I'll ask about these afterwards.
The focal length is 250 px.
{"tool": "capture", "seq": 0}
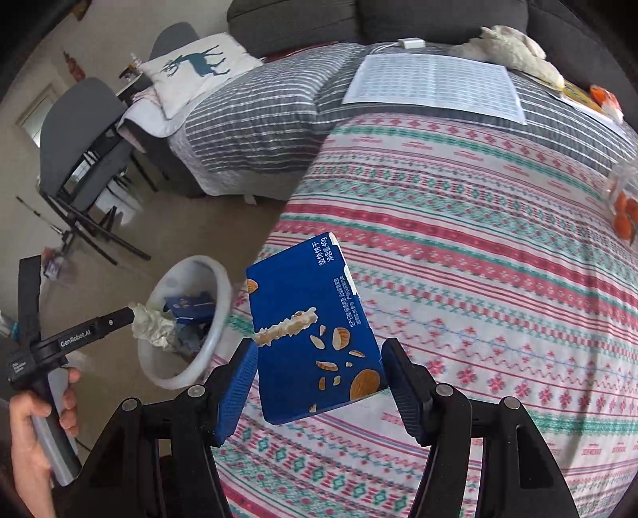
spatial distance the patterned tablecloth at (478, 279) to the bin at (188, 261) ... 36.0 centimetres
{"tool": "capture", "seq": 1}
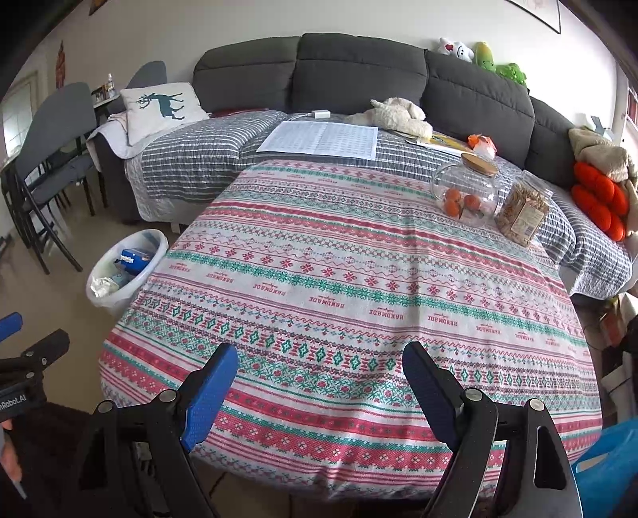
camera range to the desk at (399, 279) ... 31.6 centimetres
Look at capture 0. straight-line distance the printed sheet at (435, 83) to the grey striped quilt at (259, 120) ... 35.5 centimetres
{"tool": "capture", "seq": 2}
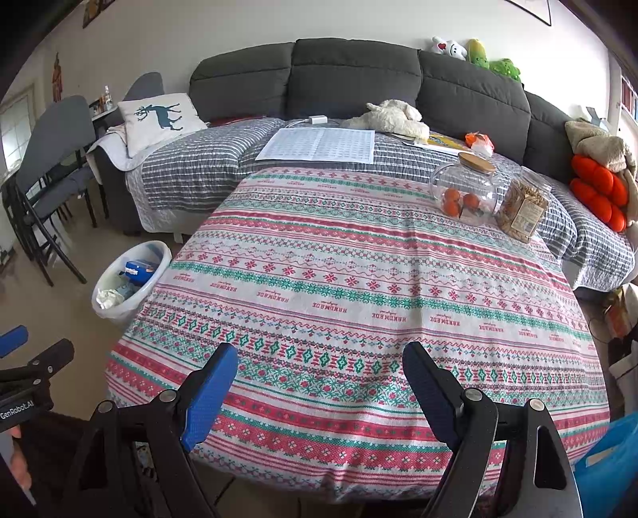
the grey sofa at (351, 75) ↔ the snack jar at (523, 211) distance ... 85.7 centimetres
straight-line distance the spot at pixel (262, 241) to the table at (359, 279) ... 16.4 centimetres
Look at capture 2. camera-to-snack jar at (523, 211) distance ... 36.4 centimetres
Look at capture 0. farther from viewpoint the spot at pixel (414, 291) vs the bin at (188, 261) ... the bin at (188, 261)
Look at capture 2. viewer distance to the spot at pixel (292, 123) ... 80.2 centimetres
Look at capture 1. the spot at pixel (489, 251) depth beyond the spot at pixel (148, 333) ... 13.6 centimetres
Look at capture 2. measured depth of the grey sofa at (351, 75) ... 75.5 centimetres
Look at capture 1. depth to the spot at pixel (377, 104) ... 61.9 centimetres
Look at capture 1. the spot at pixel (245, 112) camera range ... 84.3 centimetres
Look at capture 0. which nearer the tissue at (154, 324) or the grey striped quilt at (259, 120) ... the tissue
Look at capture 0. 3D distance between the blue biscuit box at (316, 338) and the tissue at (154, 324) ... 33.5 centimetres
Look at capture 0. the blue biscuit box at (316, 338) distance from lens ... 11.0 centimetres
